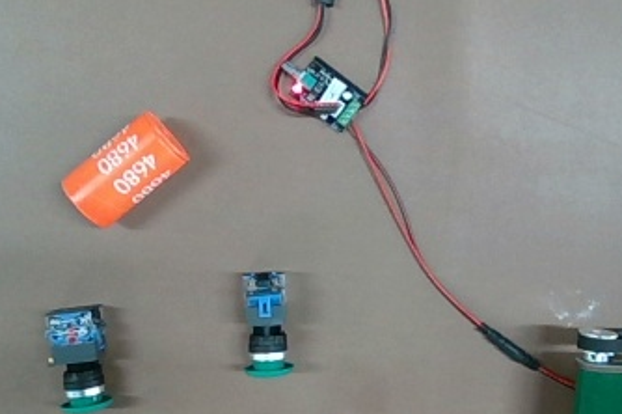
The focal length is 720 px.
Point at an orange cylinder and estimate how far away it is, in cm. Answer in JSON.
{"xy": [138, 161], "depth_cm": 50.3}
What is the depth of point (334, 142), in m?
0.554
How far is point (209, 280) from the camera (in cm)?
56.3
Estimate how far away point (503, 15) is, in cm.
54.9
